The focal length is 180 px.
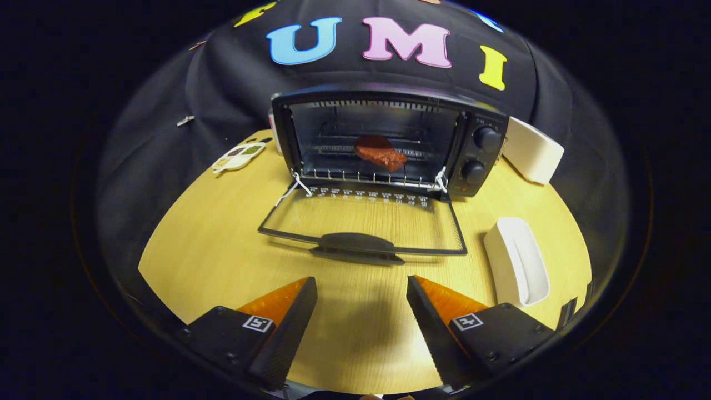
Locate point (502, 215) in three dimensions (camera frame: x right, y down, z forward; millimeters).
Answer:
(282, 19, 281)

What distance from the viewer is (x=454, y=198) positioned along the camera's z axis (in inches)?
12.48

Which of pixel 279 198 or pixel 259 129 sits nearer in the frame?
pixel 279 198

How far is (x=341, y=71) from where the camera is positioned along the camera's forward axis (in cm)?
50.0

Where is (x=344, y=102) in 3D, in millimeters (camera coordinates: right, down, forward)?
(-20, -146, 186)

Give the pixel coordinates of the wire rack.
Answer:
[367, 178]

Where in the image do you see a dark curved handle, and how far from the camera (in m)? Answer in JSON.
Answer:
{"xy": [357, 244], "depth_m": 0.197}

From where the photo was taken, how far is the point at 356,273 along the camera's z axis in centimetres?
21.7

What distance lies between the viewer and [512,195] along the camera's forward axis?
327mm

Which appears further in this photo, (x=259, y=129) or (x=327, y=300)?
(x=259, y=129)

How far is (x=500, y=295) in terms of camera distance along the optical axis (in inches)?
6.06

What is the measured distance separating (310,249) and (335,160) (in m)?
0.197

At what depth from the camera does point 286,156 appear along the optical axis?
26.8 cm

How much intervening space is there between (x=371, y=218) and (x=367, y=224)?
1.6cm

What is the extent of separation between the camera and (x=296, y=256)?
23.3cm

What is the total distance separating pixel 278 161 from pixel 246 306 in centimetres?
41.4

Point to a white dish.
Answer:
[517,261]

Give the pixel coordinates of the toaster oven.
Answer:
[388, 139]

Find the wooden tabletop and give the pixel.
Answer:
(205,249)

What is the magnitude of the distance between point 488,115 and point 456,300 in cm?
23.9

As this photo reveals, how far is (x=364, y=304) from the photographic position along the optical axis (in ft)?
0.604

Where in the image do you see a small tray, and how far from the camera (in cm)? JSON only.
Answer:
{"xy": [239, 157], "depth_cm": 43.0}

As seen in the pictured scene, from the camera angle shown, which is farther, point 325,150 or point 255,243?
point 325,150
